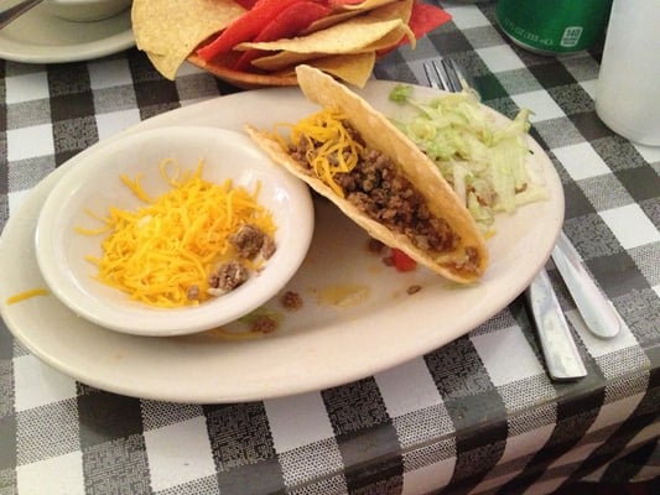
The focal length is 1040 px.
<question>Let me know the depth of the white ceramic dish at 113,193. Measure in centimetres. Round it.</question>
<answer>55 cm</answer>
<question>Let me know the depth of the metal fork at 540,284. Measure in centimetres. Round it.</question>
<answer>53 cm</answer>
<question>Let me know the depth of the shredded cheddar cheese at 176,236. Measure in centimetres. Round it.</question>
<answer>52 cm</answer>
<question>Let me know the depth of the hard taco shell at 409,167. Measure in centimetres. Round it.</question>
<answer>53 cm</answer>
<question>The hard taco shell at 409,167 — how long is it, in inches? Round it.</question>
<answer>5 in</answer>
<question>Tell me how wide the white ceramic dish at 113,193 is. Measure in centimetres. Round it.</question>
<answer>14 cm</answer>
